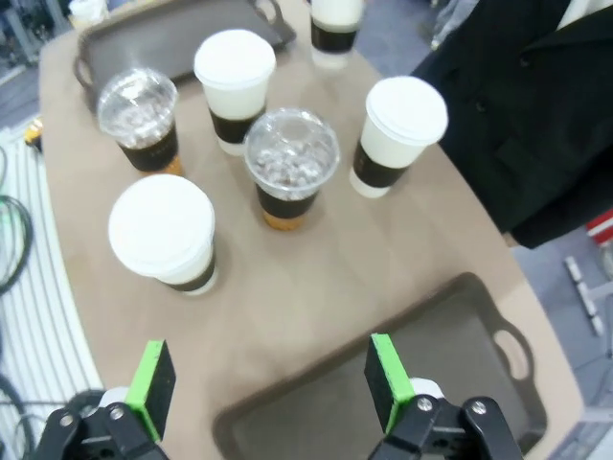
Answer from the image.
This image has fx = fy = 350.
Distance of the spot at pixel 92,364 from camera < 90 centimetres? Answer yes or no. Yes.
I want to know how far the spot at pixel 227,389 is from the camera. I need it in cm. 37.4 centimetres.
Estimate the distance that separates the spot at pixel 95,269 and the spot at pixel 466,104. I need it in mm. 603 millimetres.
